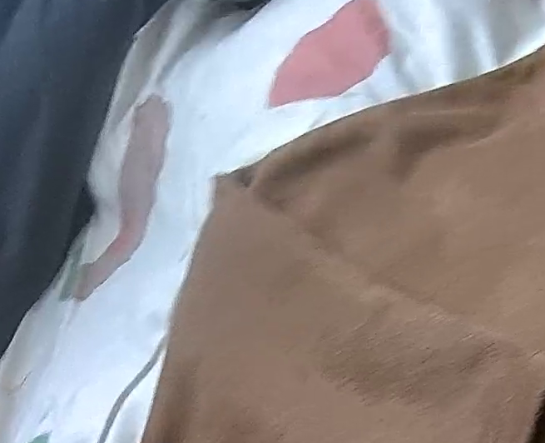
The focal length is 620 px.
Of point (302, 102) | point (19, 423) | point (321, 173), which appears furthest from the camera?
point (19, 423)

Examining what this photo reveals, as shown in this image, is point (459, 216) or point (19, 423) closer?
point (459, 216)

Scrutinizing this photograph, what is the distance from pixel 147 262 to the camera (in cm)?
36.5

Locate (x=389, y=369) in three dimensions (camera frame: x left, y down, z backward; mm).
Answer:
(-35, 44, -181)

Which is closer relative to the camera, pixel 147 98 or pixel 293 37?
pixel 293 37

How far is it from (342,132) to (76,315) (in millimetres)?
222

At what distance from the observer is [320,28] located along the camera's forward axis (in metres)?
0.315

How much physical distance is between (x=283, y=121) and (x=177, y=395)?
0.464ft

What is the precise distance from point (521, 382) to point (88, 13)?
16.88 inches

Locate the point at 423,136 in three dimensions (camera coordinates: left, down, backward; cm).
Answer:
(-6.0, -3.6, -24.8)

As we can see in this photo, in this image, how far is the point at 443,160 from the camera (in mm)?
236

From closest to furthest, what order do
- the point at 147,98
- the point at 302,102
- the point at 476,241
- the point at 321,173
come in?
the point at 476,241
the point at 321,173
the point at 302,102
the point at 147,98

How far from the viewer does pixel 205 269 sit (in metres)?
0.279

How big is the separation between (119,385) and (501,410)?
8.16 inches

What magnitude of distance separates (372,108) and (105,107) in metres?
0.270

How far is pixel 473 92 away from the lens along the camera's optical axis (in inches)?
9.71

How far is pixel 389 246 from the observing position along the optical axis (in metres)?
0.224

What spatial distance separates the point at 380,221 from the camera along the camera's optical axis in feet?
0.773

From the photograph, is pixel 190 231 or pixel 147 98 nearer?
pixel 190 231

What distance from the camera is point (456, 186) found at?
221mm

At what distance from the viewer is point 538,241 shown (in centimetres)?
18.0

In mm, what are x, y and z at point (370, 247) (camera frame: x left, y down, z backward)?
(-36, 10, -230)

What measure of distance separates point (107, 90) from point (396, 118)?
0.284 meters
